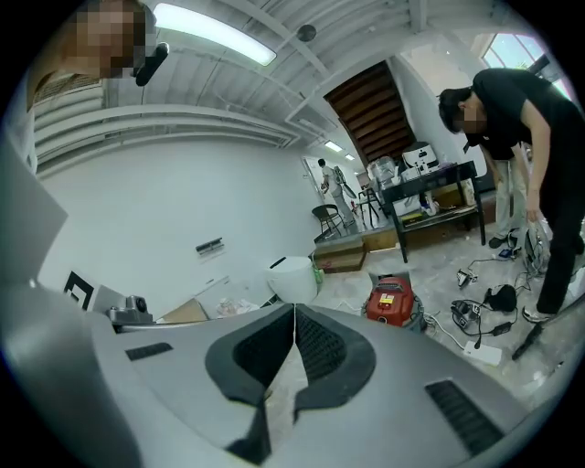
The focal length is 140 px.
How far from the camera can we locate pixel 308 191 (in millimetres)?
3134

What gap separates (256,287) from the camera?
1.662 m

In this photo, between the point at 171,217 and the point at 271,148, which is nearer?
the point at 171,217

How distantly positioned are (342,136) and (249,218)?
3.674m

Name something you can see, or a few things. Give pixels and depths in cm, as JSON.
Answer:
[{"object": "vacuum cleaner", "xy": [396, 300], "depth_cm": 50.7}]

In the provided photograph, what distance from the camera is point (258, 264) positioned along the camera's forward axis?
1764mm

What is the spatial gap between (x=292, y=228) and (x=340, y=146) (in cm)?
363.0

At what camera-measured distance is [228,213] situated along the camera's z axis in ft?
5.377

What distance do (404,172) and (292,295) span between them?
2556 millimetres

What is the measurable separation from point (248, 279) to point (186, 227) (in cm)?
92.3

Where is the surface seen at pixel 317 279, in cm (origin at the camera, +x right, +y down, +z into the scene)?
(30.1, 57.4, 177.0)

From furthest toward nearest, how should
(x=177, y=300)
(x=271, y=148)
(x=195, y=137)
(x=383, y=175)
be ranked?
(x=271, y=148) > (x=383, y=175) > (x=195, y=137) > (x=177, y=300)

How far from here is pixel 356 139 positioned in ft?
8.488

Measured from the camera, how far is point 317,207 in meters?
2.621

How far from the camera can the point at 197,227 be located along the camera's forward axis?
133.2 cm

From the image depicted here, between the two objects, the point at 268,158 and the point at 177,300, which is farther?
the point at 268,158

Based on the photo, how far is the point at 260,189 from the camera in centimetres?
210.6

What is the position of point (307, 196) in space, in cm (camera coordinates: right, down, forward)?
(28.9, -88.3, 305.6)
